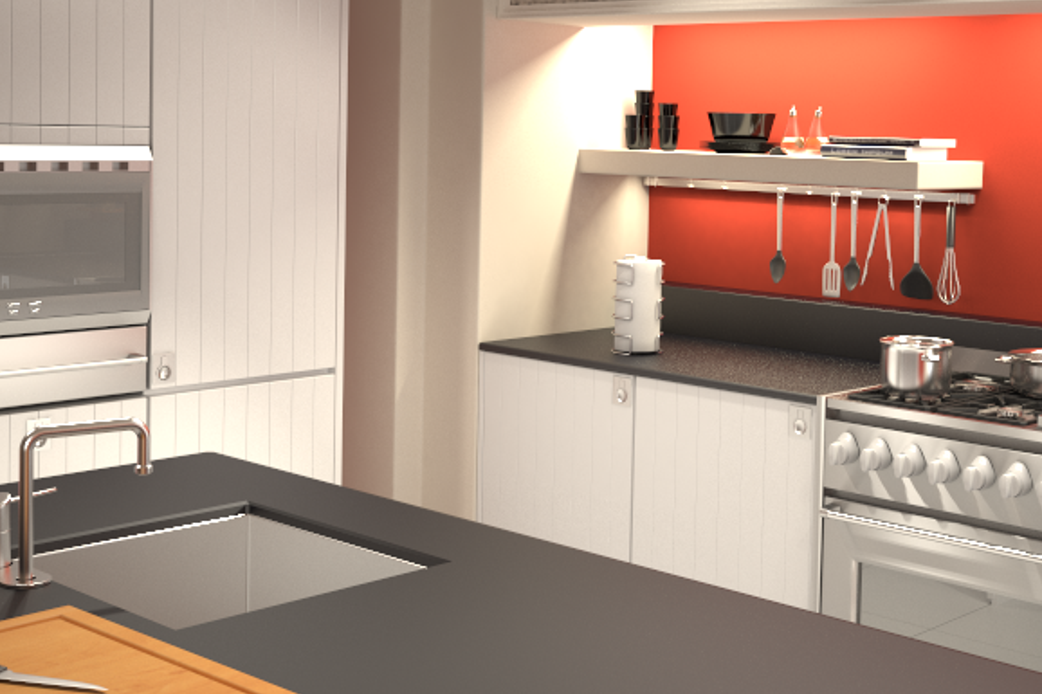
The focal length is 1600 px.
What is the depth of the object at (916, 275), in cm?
505.1
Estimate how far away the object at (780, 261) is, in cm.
531.5
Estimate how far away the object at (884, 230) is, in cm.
512.9
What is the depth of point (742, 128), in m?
5.285
